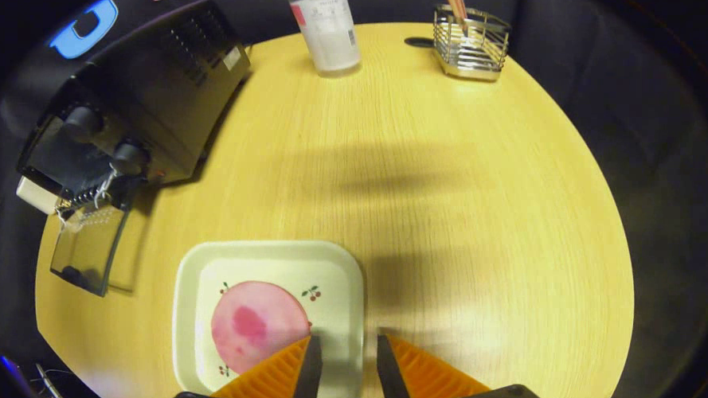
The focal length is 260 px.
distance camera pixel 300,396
7.0cm
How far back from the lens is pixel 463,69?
25.2cm
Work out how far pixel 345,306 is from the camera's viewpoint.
16.0cm
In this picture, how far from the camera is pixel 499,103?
23.9cm
